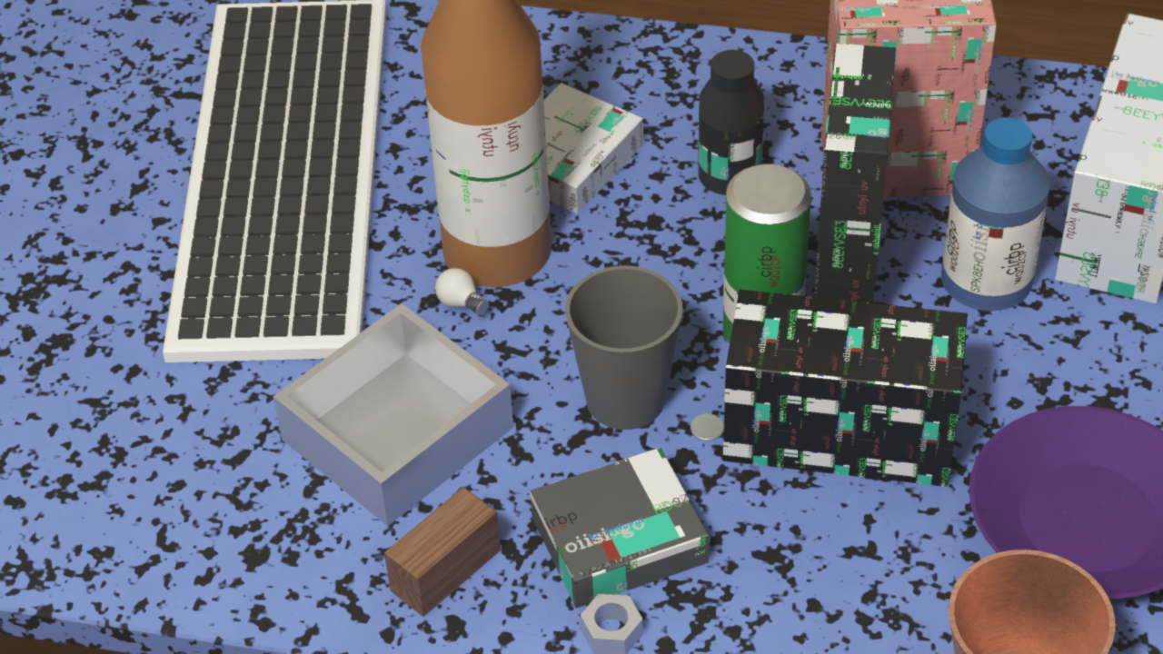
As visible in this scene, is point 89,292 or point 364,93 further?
point 364,93

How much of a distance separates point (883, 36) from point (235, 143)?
473 mm

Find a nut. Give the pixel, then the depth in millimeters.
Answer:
(611, 610), 1352 millimeters

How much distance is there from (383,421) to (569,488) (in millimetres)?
147

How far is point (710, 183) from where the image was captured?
1598mm

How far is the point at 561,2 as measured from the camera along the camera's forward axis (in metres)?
2.904

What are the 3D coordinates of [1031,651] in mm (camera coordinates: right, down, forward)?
(265, 191, 1329)

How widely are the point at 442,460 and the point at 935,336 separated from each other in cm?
31.6

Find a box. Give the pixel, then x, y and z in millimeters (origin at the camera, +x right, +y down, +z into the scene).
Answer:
(854,172), at (168, -95, 1391)

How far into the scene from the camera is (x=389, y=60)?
170.8 cm

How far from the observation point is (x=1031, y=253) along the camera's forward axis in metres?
1.490

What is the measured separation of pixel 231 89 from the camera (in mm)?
1668

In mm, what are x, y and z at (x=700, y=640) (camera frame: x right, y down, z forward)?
(71, 187, 1346)

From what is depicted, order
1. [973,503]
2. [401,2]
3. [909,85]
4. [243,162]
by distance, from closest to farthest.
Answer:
1. [973,503]
2. [909,85]
3. [243,162]
4. [401,2]

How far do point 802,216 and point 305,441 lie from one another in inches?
13.55

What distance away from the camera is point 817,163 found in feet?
5.311

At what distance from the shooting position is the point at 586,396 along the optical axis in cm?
145.4

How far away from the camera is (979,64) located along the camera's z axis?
59.08 inches

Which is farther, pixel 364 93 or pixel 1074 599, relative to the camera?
pixel 364 93
